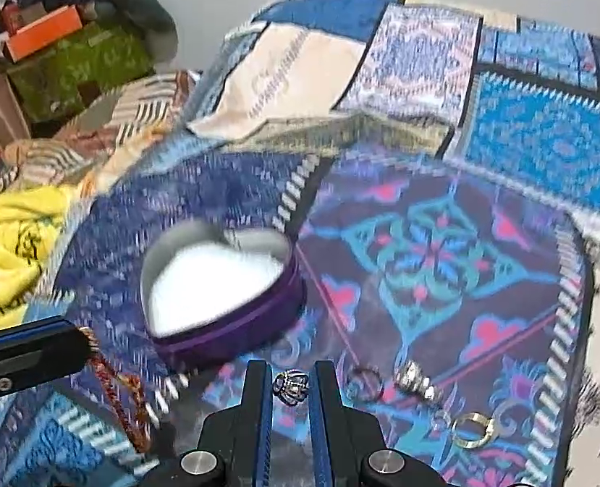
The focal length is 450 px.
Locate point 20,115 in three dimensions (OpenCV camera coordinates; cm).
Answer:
(-117.7, -56.2, 158.0)

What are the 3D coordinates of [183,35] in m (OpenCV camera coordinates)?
(-0.463, -0.852, 1.636)

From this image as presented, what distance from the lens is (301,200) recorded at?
0.325 meters

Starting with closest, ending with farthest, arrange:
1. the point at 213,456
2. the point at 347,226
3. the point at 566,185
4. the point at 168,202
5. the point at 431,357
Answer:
the point at 213,456 → the point at 431,357 → the point at 347,226 → the point at 168,202 → the point at 566,185

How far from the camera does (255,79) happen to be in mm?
619

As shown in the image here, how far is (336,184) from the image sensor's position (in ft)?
1.061

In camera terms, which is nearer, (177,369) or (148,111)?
(177,369)

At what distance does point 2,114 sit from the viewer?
1514 millimetres

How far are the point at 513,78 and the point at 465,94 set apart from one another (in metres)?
0.086

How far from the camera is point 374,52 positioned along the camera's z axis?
646 millimetres

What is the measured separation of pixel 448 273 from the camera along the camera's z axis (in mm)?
254

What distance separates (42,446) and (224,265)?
0.159 meters

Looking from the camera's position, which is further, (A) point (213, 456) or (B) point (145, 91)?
(B) point (145, 91)

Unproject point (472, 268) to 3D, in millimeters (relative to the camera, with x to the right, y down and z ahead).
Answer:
(104, 14, 255)

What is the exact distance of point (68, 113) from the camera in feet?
4.960

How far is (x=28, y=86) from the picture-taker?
57.53 inches

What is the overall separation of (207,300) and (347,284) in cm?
8.4

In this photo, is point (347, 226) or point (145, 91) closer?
point (347, 226)

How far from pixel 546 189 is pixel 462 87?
24.2 cm

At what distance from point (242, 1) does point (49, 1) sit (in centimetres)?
71.3

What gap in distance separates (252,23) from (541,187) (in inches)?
21.39

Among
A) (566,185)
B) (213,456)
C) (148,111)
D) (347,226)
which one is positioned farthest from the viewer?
(148,111)

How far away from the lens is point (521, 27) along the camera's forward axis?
2.056 feet
